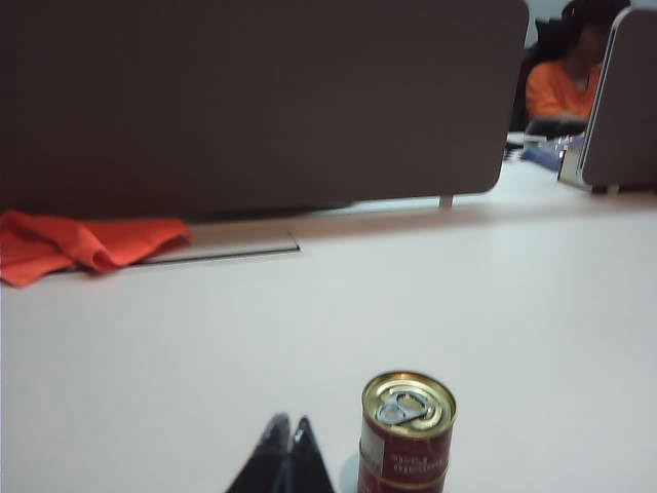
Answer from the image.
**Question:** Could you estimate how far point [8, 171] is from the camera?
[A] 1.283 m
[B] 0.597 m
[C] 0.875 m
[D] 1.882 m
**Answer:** [B] 0.597 m

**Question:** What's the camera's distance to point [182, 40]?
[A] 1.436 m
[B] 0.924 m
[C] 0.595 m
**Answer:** [C] 0.595 m

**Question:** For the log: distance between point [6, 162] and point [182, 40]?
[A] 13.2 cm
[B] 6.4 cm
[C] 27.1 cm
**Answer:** [C] 27.1 cm

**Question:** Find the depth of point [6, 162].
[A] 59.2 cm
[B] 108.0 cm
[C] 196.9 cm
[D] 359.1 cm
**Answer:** [A] 59.2 cm

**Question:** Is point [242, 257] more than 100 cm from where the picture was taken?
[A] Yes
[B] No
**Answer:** [B] No

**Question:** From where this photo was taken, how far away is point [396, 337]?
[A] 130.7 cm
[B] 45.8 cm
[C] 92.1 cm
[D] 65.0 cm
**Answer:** [B] 45.8 cm

